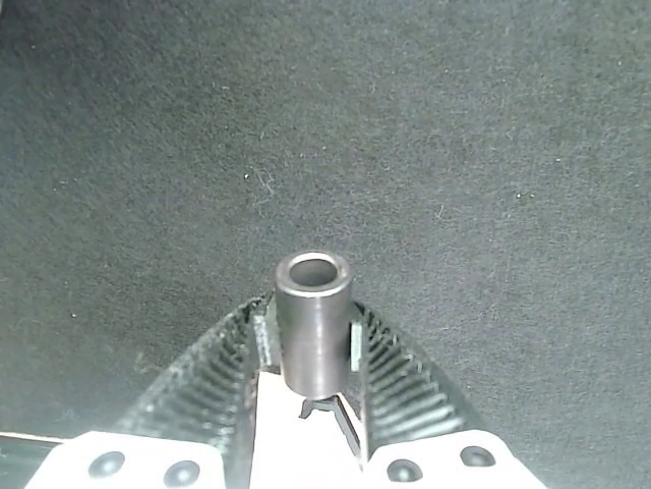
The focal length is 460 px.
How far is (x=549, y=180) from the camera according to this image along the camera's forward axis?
0.616ft

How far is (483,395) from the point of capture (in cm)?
22.9

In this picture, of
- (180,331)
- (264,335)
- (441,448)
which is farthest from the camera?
(180,331)

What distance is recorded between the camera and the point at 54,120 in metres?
0.17

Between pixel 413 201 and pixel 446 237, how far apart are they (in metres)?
0.02

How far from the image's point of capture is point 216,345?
10.6 cm

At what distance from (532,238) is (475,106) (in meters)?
0.06

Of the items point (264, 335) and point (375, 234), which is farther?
point (375, 234)

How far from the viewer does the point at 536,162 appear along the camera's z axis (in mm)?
184

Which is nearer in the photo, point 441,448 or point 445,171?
point 441,448

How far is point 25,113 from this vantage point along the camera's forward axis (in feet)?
0.57

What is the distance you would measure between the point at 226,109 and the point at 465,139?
0.09 m

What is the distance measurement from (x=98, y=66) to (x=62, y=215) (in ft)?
0.20

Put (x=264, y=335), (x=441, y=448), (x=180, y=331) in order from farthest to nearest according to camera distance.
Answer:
(x=180, y=331) → (x=264, y=335) → (x=441, y=448)

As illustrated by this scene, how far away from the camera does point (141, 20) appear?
0.16 m

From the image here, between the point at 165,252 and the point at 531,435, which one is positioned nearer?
the point at 165,252

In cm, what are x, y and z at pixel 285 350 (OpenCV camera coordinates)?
(-0.9, 3.0, 12.4)

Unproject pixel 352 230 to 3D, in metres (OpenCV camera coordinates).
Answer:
(0.013, -0.003, 0.193)

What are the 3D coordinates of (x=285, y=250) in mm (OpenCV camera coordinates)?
(-15, 5, 194)

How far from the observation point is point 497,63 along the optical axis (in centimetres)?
16.8

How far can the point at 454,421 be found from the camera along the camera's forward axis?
8.6 centimetres

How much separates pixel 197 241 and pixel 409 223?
8.9 cm

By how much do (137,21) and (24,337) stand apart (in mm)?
151
